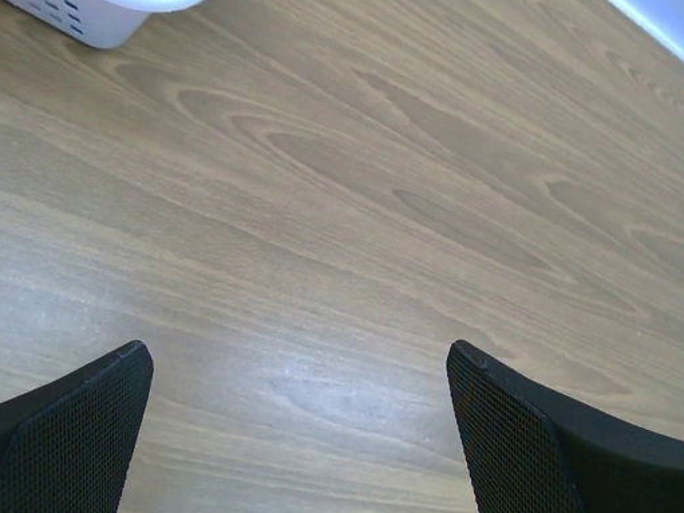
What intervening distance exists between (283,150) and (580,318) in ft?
0.910

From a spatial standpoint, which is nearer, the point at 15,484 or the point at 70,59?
the point at 15,484

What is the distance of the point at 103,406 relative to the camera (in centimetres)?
11.4

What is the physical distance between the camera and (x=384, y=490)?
1.035 feet

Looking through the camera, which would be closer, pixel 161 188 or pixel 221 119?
pixel 161 188

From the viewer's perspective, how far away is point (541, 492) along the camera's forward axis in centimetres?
8.8

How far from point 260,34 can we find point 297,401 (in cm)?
23.2

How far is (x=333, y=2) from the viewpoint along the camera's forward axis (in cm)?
37.8

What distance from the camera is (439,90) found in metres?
0.409

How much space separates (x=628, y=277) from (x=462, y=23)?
26.2 cm

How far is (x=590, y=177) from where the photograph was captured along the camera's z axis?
476 mm

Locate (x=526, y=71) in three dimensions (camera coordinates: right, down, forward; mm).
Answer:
(157, -157, 463)

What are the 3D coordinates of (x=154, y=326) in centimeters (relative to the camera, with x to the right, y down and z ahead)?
(-10.0, 3.7, 27.2)

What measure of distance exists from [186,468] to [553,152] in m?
0.382

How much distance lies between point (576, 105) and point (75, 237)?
0.432 m

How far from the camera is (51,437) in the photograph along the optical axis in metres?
0.092

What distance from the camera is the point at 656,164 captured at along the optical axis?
1.739 feet

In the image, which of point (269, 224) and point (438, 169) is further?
point (438, 169)

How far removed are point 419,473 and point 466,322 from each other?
0.358ft

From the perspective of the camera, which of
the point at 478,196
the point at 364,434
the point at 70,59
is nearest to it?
the point at 70,59

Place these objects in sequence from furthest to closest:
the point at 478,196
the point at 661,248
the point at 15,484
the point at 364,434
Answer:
the point at 661,248, the point at 478,196, the point at 364,434, the point at 15,484

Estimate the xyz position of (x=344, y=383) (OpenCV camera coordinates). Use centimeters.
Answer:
(0.1, 7.8, 31.8)

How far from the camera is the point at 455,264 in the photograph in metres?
0.380
